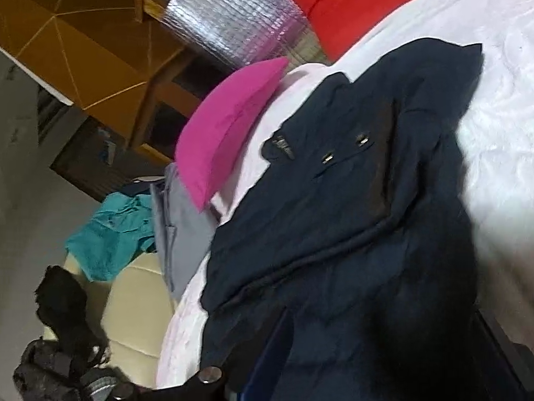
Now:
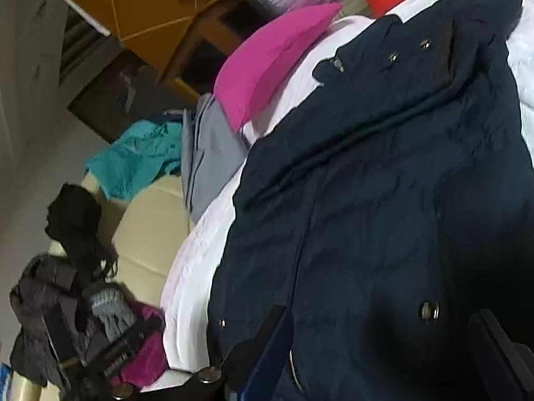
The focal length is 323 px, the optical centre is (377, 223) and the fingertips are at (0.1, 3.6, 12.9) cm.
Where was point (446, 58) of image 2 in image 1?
[382, 171]
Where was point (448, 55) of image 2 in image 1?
[385, 167]
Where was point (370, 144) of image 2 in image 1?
[312, 277]
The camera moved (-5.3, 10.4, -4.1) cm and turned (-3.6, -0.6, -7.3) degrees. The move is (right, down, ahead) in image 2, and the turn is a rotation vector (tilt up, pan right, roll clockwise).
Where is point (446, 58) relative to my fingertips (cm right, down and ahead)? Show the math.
In image 1: (382, 171)
Lens distortion: too large to triangulate
Depth ≈ 26.7 cm
Right of the camera ≈ 6.4 cm
Down from the camera ≈ -15.3 cm
Offset = (right, down, depth) − fingertips = (6.4, -15.3, 26.7) − (0.1, 3.6, 12.9) = (6.3, -18.9, 13.8) cm
Between the fingers? no
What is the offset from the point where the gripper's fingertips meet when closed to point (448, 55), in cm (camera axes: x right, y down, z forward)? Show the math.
In image 1: (385, 167)
Lens distortion: too large to triangulate
Depth ≈ 26.9 cm
Right of the camera ≈ 6.6 cm
Down from the camera ≈ -15.7 cm
Offset = (right, down, depth) − fingertips = (6.6, -15.7, 26.9) − (0.1, 3.6, 12.9) = (6.5, -19.3, 14.0) cm
Between the fingers? no
